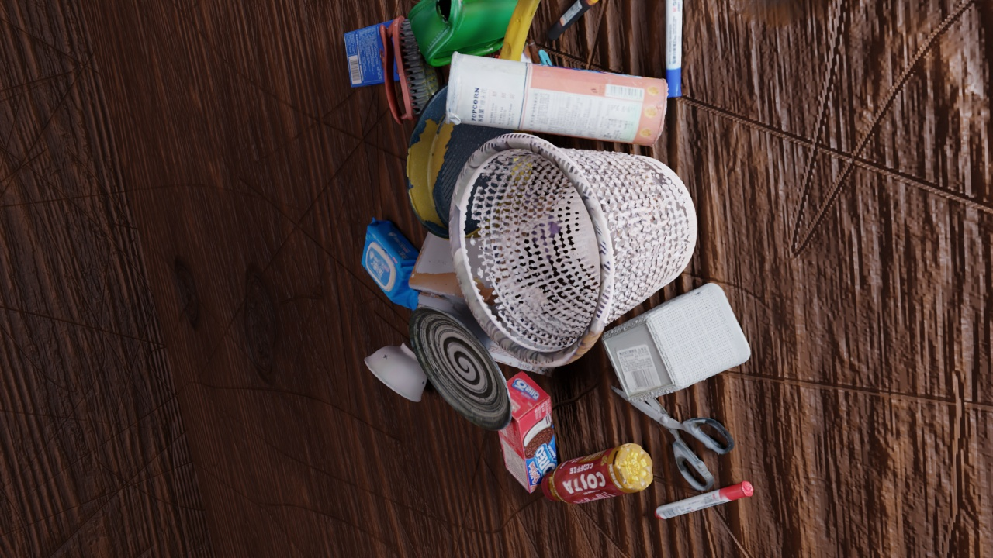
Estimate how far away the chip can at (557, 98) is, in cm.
71.9
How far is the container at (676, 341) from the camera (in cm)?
73.3
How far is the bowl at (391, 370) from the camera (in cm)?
120.5
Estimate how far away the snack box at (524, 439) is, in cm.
94.8
